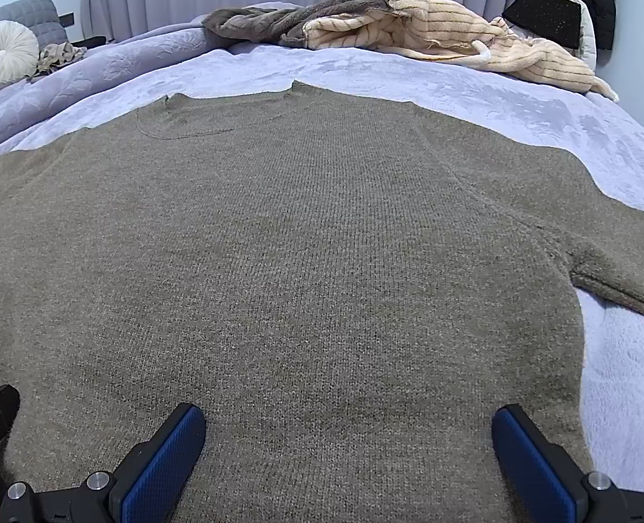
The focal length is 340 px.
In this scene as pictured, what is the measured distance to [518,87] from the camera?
0.393m

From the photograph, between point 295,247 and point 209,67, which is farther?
point 209,67

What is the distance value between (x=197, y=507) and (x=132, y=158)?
0.221 metres

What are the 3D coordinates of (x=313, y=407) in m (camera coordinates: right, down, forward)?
(-0.003, 0.041, 0.089)

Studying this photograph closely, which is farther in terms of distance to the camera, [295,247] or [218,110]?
[218,110]

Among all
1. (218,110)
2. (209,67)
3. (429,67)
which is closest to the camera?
(218,110)

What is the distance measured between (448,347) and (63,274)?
171 millimetres

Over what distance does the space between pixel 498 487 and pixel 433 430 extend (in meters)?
0.027

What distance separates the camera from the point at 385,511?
0.222 ft

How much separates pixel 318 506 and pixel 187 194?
15.6 centimetres

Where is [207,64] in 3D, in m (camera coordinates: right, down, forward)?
(-0.165, -0.285, 0.407)

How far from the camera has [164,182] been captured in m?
0.179

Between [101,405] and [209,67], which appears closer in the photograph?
[101,405]

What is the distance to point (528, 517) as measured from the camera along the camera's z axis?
2.46 inches

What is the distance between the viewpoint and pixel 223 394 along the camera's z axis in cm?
9.3

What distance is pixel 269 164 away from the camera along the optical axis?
184 mm

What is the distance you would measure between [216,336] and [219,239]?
49 millimetres

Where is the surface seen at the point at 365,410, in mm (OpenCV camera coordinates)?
(12, 41, 88)

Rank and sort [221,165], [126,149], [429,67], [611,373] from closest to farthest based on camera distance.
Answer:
[611,373] → [221,165] → [126,149] → [429,67]

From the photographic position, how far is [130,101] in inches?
12.08

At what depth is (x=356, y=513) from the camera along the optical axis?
0.222ft

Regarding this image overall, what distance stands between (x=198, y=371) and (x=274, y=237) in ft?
0.205

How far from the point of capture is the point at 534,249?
12.8cm
